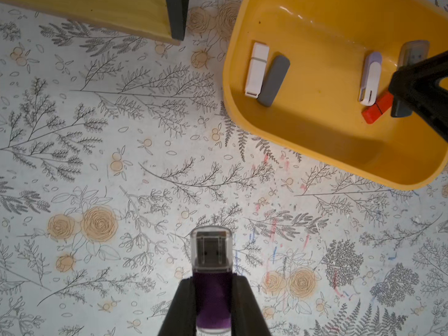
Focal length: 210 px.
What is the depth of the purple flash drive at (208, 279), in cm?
7.7
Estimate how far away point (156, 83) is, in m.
0.228
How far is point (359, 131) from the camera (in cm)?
26.0
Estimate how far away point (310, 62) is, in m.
0.243
